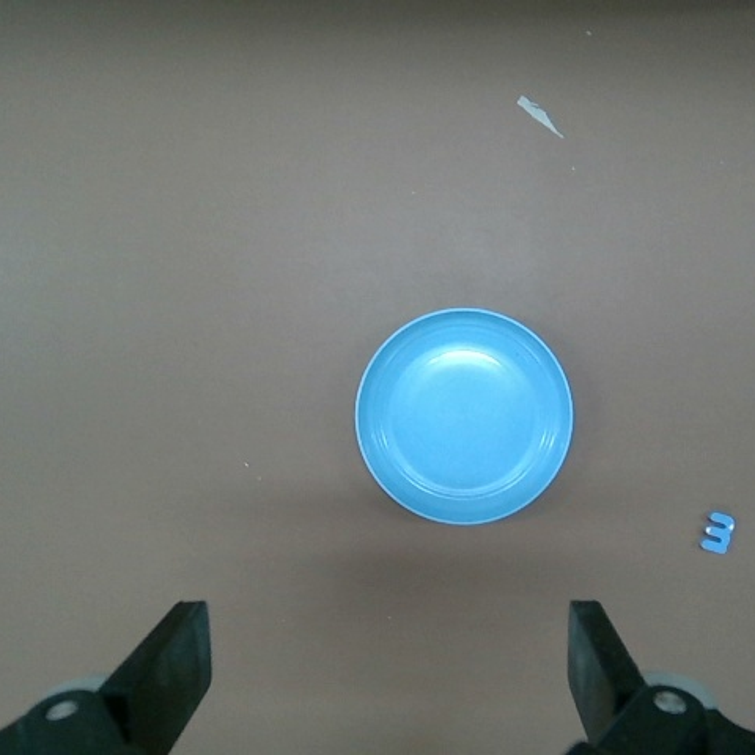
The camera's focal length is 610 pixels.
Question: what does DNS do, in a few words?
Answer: Translates domain names to IP addresses

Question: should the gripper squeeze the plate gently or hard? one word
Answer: Gently

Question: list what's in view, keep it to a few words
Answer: Blue plate, small blue 3-shaped piece, white scrap, gripper fingers

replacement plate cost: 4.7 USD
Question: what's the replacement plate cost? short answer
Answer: 4.7 USD

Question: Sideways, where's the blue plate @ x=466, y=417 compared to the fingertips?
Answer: Right by 4.4cm.

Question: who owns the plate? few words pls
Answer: Can't tell from the photo

